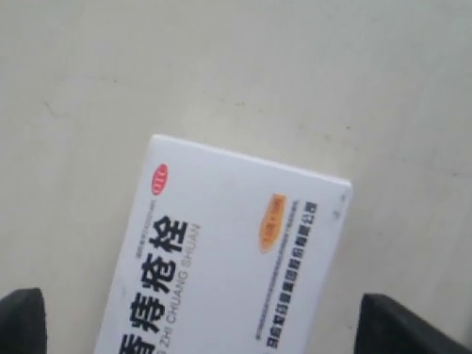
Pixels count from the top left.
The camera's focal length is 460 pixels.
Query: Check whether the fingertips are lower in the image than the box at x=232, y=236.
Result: Yes.
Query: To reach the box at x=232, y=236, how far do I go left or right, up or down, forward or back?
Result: 0.7 cm to the right, 1.5 cm up, 2.1 cm forward.
